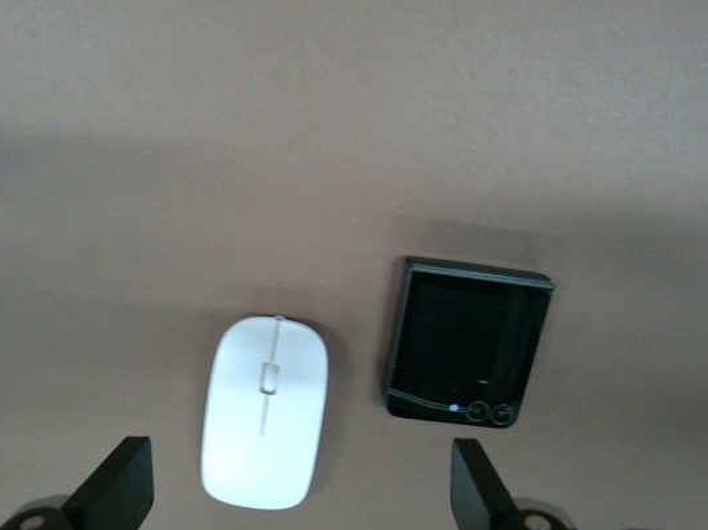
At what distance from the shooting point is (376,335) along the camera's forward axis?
0.861ft

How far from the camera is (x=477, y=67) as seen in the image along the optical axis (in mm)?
234

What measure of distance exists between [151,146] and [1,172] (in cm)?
7.2

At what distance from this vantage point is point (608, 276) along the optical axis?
0.858 ft

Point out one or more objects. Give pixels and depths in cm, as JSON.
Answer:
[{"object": "white mouse", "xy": [265, 411], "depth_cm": 24.4}, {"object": "black phone", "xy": [466, 341], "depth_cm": 25.2}]

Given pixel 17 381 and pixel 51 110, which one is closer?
pixel 51 110

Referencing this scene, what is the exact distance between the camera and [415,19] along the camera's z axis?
0.227 m

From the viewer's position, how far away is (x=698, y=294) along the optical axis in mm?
267

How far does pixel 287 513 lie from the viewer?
28.5cm

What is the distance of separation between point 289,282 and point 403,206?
0.067 meters

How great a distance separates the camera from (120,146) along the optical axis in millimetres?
232

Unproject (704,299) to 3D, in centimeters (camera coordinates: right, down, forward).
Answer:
(18.1, 1.8, 26.8)

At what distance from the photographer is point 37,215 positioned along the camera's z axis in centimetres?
23.7

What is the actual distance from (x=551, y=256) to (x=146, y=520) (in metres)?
0.264

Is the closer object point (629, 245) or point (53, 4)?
point (53, 4)

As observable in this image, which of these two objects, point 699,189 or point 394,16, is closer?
point 394,16

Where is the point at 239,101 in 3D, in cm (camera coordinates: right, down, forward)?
(-5.2, -7.4, 23.1)

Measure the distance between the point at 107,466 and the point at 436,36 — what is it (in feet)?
0.690
